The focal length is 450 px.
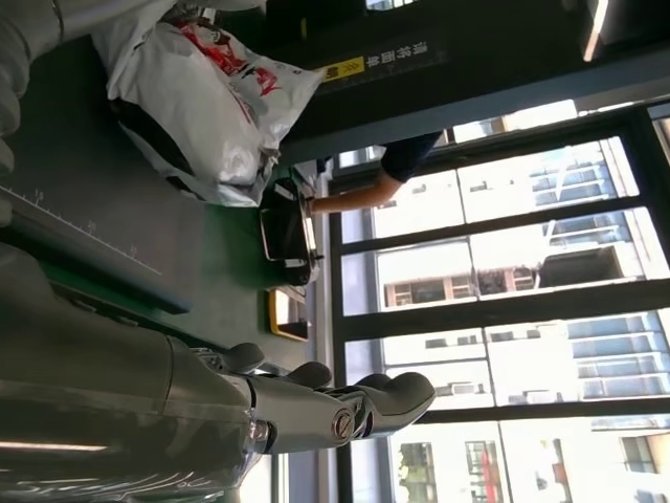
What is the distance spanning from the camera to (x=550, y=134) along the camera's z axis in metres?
3.128

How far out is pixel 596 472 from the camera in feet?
8.144

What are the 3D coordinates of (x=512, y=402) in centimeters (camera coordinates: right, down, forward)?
(107.7, 92.2, 277.1)

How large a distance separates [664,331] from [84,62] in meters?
3.035

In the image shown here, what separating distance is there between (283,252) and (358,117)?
0.346m

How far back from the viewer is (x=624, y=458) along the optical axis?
8.039ft

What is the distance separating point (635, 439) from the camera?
245.6cm

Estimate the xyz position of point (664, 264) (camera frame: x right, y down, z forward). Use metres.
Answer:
(1.872, 0.075, 2.633)

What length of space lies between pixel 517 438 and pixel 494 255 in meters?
1.157

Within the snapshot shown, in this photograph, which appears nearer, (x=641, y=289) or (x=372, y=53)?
(x=372, y=53)

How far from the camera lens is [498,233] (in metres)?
3.137

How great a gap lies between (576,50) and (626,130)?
10.004 ft

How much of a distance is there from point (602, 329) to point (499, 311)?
22.45 inches

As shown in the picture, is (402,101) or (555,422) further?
(555,422)

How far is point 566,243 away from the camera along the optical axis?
2917mm

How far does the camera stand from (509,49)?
0.421m

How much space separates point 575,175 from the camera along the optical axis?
9.886ft

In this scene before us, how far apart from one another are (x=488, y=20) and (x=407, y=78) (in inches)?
3.62

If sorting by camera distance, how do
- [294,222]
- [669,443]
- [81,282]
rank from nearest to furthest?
[81,282], [294,222], [669,443]

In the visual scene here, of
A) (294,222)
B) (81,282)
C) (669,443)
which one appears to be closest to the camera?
(81,282)

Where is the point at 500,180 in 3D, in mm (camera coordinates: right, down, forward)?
(1165, -497, 3232)

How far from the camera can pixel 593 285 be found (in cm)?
277.4
